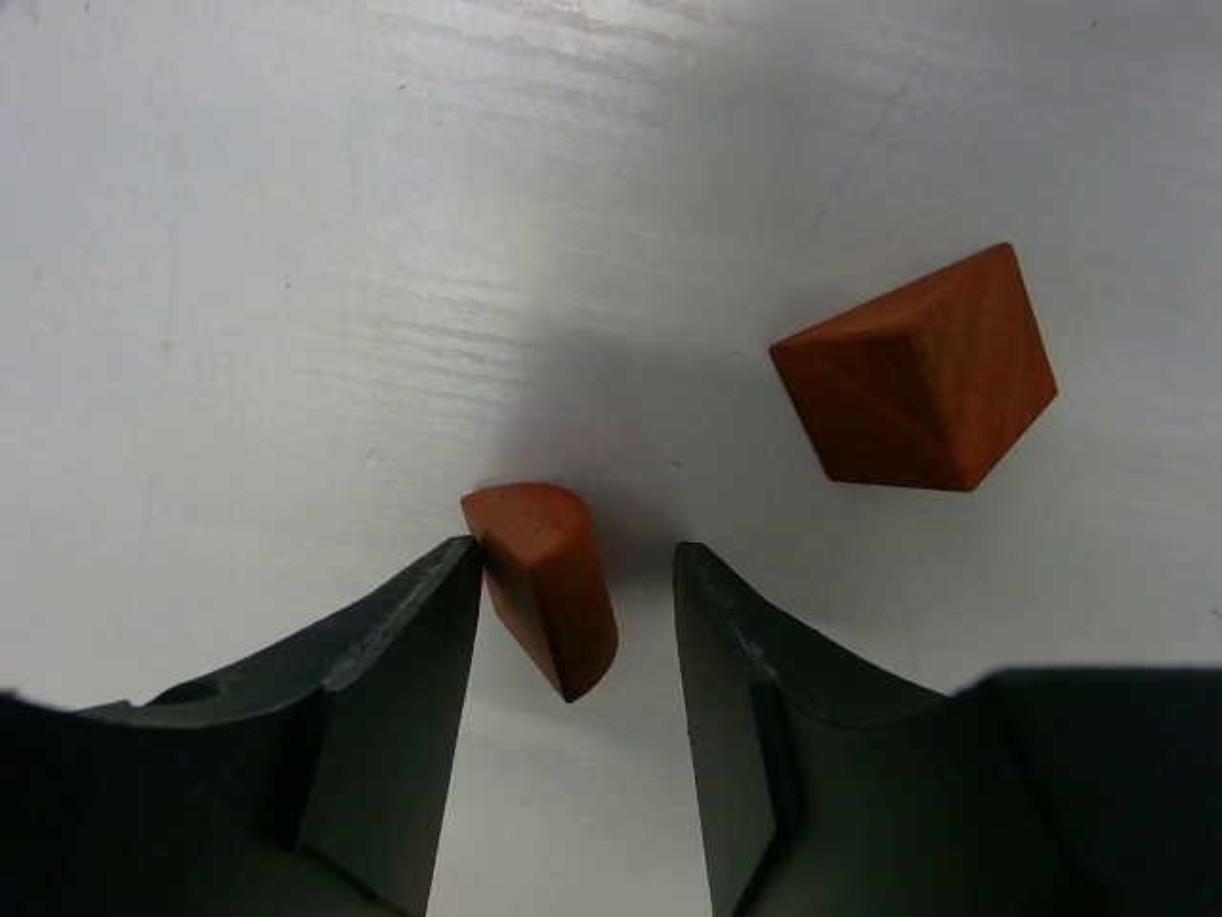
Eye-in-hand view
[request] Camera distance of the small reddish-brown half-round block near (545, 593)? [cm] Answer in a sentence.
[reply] The distance between the lens and the small reddish-brown half-round block near (545, 593) is 12.8cm.
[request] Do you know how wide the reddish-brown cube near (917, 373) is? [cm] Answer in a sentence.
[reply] The real-world width of the reddish-brown cube near (917, 373) is close to 4.0cm.
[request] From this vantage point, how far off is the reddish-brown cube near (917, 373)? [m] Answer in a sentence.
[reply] The distance between the lens and the reddish-brown cube near (917, 373) is 0.109m.
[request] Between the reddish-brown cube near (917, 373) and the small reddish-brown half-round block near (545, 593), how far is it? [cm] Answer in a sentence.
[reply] The straight-line distance between the small reddish-brown half-round block near (545, 593) and the reddish-brown cube near (917, 373) is 6.9cm.
